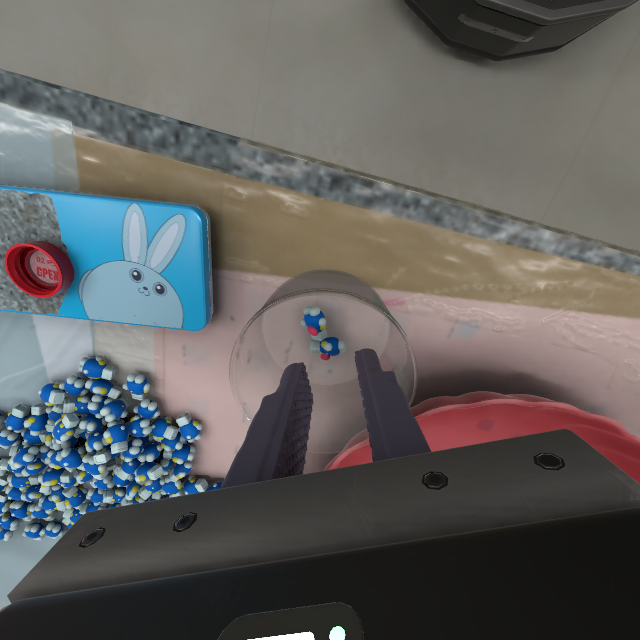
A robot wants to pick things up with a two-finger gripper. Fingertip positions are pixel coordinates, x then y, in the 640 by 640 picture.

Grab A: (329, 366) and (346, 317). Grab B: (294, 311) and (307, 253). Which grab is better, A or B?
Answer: A

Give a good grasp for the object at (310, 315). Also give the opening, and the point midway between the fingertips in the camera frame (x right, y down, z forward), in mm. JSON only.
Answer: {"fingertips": [[290, 335], [357, 318]], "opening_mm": 43, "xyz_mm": [2, 4, 199]}

